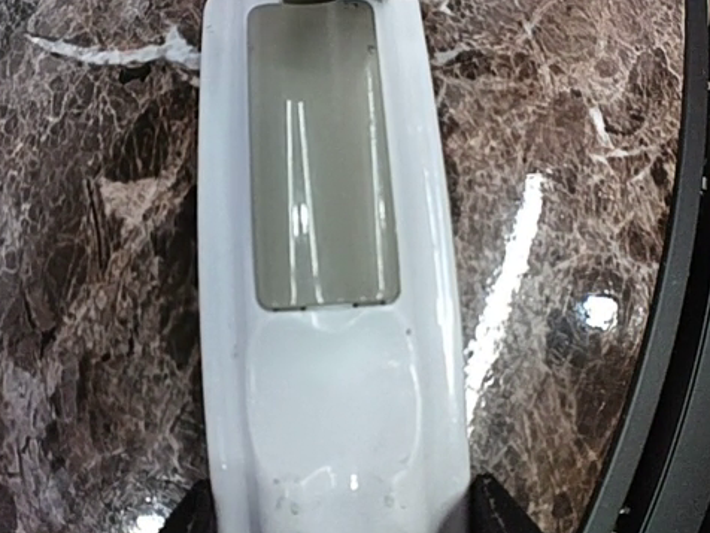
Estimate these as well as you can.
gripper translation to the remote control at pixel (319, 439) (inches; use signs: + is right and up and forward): [0, 1, 0]
